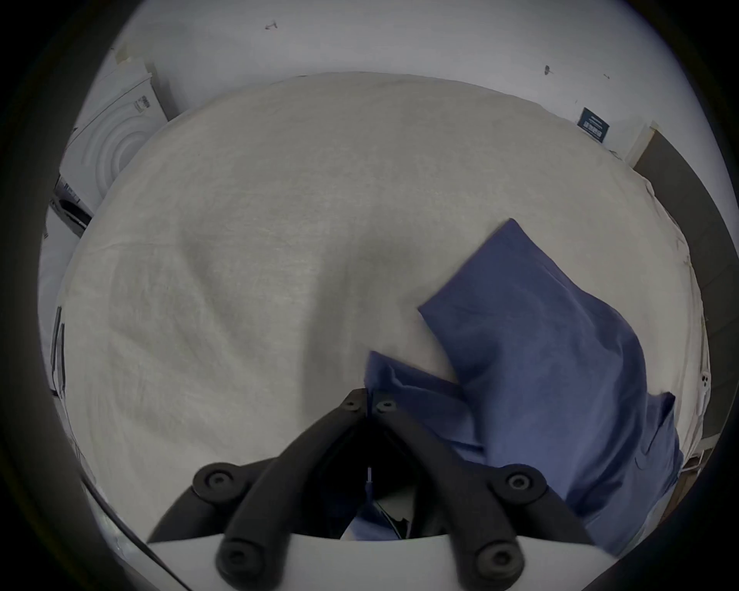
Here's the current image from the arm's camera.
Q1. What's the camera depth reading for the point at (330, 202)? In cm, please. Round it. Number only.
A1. 16

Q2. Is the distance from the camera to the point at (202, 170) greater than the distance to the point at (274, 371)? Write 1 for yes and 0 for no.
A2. 1

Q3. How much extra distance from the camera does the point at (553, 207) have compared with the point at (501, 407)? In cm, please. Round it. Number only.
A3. 7

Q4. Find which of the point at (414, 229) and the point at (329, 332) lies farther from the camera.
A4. point at (414, 229)

